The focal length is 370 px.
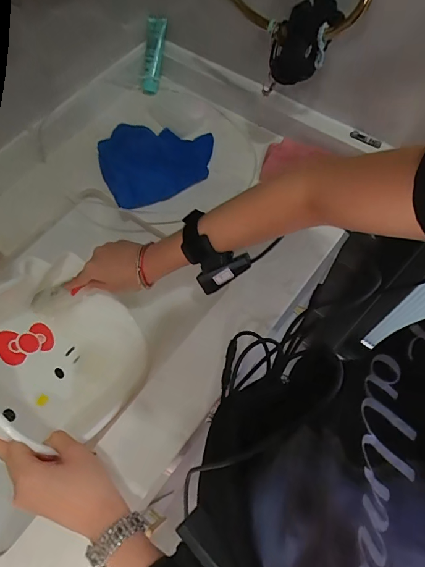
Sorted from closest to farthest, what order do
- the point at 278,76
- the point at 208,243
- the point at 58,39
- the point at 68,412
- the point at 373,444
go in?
the point at 373,444 < the point at 208,243 < the point at 278,76 < the point at 68,412 < the point at 58,39

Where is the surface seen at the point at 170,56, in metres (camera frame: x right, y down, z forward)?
(-0.079, -0.430, 0.705)

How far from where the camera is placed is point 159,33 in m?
0.69

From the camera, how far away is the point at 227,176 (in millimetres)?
632

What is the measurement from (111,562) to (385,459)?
0.828ft

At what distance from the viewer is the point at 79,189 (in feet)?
2.07

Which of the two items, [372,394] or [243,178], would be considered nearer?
[372,394]

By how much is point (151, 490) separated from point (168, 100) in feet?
2.17

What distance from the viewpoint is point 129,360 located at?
1.955 feet

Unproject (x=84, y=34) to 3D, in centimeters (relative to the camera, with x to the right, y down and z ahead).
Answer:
(-21.2, -41.4, 62.0)

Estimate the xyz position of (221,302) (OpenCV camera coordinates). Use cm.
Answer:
(1.3, 2.7, 52.8)

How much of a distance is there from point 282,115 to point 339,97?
9.2 centimetres

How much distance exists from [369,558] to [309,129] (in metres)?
0.58

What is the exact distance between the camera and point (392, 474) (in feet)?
0.60

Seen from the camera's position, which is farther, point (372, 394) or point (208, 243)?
point (208, 243)

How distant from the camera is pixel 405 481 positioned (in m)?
0.17

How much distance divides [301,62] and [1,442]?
1.798 feet

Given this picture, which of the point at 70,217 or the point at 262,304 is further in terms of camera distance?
the point at 70,217

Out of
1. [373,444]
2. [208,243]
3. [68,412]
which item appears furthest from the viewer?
[68,412]

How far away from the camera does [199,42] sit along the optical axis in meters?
0.68

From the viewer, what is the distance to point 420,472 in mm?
170

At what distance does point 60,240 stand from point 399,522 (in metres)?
0.70

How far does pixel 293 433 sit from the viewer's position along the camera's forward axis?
0.31 m
